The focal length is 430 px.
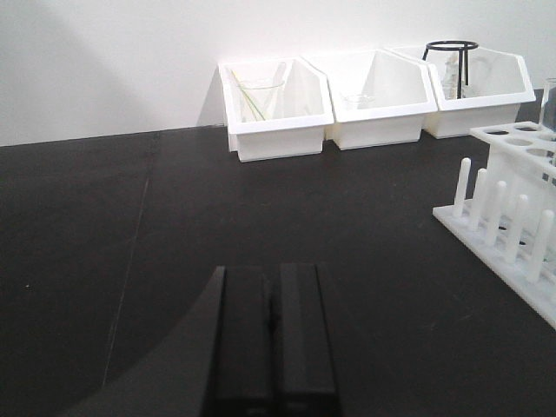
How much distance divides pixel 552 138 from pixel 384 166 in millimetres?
224

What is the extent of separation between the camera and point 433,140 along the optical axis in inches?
26.87

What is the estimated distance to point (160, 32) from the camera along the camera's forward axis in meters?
0.749

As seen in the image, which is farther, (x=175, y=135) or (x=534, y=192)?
(x=175, y=135)

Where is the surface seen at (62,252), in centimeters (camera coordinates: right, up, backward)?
(-22.3, -6.7, -46.2)

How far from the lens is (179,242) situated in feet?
1.525

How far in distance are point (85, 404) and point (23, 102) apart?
2.724 feet

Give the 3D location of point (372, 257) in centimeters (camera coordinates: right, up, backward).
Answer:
(10.1, -6.6, -41.9)

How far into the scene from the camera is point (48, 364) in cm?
32.5

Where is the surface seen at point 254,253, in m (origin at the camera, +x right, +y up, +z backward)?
(-0.016, -0.065, -0.439)

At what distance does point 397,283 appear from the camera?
38.2cm

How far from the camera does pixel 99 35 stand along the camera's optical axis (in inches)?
28.96

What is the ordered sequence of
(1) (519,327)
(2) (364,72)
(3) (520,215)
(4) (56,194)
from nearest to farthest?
(1) (519,327), (3) (520,215), (4) (56,194), (2) (364,72)

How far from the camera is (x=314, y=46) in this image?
2.630 ft

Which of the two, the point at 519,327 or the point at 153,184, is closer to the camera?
the point at 519,327

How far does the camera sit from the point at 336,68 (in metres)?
0.816

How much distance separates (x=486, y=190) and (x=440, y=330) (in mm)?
165

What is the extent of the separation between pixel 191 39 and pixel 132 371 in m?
0.761

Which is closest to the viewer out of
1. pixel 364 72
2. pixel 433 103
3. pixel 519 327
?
pixel 519 327

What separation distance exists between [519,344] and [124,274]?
342mm

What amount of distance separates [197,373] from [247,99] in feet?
2.067

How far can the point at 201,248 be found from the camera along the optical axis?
45.2 cm

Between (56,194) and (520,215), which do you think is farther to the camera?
(56,194)
